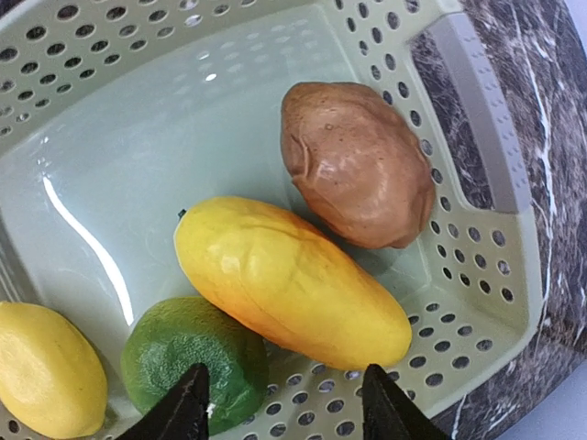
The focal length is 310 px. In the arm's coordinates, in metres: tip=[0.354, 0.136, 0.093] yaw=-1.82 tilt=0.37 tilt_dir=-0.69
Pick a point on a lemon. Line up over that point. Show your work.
Lemon: at (46, 367)
Where the gripper would land: (275, 342)
Gap right in the image: about -0.115 m
Gap up in the image: about -0.022 m
Image right, in the arm's axes = (cos(yaw), sin(yaw)) = (cos(-1.82), sin(-1.82)) = (-0.247, -0.969)
Image up, in the arm's axes = (-sin(yaw), cos(yaw)) = (0.969, -0.247)
Move = gap right * image right + gap up * image up = -0.115 * (-0.247, -0.969) + (-0.022) * (0.969, -0.247) = (0.007, 0.117) m
Target = tip + move = (0.354, 0.136) + (0.007, 0.117) = (0.361, 0.253) m
Length of the move = sqrt(0.007^2 + 0.117^2) = 0.117 m
Already lined up (within 0.02 m)? 0.117 >= 0.02, so no
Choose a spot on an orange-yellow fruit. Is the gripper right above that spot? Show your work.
Orange-yellow fruit: at (289, 280)
Where the gripper would land: (275, 342)
Gap right in the image: about 0.005 m
Gap up in the image: about 0.027 m
Image right, in the arm's axes = (cos(yaw), sin(yaw)) = (cos(-1.82), sin(-1.82)) = (-0.247, -0.969)
Image up, in the arm's axes = (-sin(yaw), cos(yaw)) = (0.969, -0.247)
Move = gap right * image right + gap up * image up = 0.005 * (-0.247, -0.969) + 0.027 * (0.969, -0.247) = (0.025, -0.012) m
Target = tip + move = (0.354, 0.136) + (0.025, -0.012) = (0.379, 0.124) m
Length of the move = sqrt(0.025^2 + (-0.012)^2) = 0.028 m
Lined up (within 0.02 m)? 0.028 >= 0.02, so no
